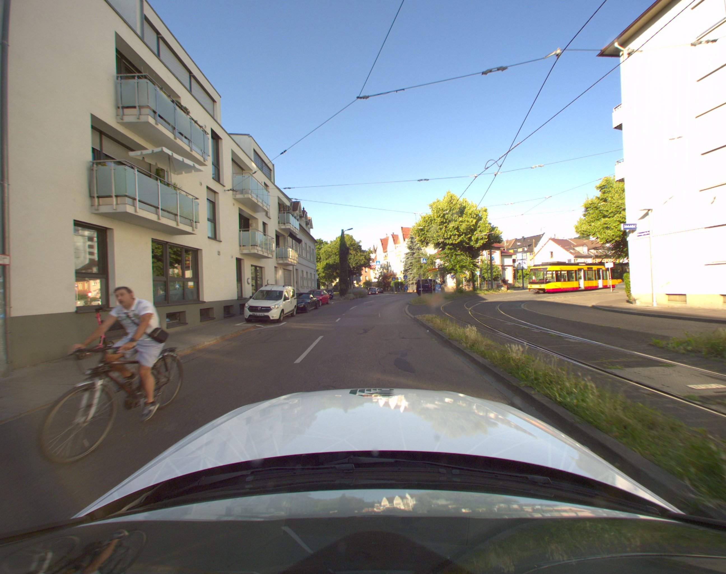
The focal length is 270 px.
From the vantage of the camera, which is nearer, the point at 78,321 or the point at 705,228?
the point at 78,321

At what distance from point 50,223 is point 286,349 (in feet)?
20.7

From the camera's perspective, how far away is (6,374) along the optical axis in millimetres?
5232

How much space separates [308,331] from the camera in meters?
10.5

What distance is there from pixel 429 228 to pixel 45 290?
29.6 metres

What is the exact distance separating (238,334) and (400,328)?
655 cm

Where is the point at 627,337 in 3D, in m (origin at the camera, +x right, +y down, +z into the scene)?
(6.23, 1.24, 6.53)

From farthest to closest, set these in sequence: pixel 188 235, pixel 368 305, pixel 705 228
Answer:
pixel 368 305, pixel 705 228, pixel 188 235

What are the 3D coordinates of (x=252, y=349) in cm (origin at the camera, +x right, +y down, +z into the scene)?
(-328, 181, 770)

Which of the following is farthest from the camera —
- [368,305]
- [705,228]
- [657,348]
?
[368,305]

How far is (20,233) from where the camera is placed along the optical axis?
19.4ft

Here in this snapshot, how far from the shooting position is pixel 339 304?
25887 mm

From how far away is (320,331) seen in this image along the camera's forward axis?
1018 centimetres

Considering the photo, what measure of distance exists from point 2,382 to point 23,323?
127cm

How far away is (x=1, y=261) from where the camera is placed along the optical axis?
5.24 metres

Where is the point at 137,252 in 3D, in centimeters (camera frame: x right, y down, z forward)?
(-755, -106, 888)

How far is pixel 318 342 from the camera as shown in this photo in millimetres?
8145

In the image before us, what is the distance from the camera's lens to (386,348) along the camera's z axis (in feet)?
22.5

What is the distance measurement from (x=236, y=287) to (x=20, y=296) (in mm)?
9562

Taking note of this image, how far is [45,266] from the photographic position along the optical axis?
634cm

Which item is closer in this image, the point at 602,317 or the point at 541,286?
the point at 602,317

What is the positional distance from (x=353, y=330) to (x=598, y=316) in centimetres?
971
